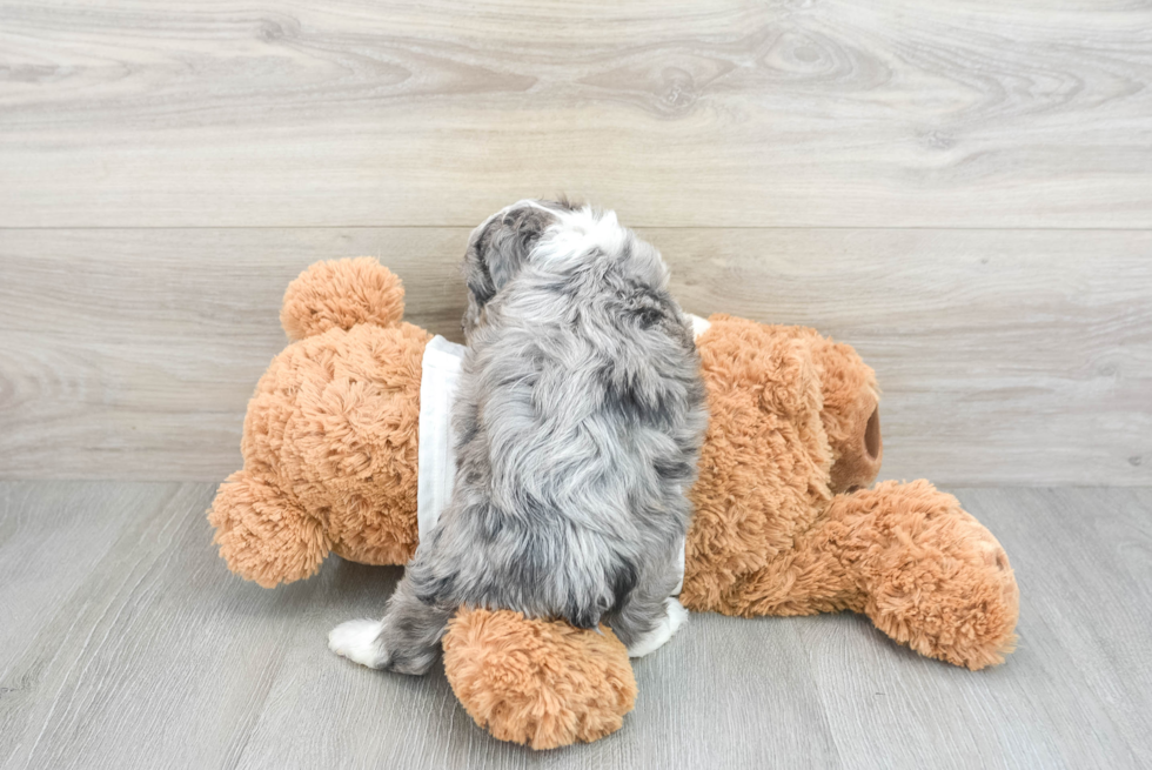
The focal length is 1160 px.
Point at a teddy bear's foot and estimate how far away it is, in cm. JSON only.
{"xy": [931, 573], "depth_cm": 74.2}
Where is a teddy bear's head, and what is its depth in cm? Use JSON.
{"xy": [329, 432], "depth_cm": 74.7}
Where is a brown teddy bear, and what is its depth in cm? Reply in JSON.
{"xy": [737, 528], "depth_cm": 76.4}
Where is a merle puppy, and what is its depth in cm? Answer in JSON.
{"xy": [558, 444], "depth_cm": 66.7}
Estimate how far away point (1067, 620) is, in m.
0.797
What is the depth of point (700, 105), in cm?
82.8
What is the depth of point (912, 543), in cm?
75.6
